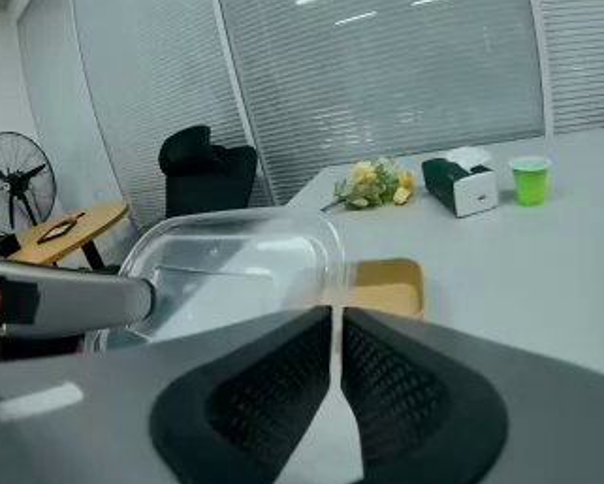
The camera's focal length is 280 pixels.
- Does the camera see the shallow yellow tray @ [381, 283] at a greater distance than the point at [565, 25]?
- no
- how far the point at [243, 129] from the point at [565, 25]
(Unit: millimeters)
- The Euclidean distance from the point at [243, 129] to the point at [565, 25] measures 1220 mm.
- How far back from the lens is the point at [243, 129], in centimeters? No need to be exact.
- The z-distance from the camera to the point at [243, 129] is 109 cm.
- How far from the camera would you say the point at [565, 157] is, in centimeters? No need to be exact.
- Seen from the camera, the point at [565, 157] lies at a depth of 51 cm.
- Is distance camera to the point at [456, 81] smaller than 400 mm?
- no
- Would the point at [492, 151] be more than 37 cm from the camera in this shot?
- yes
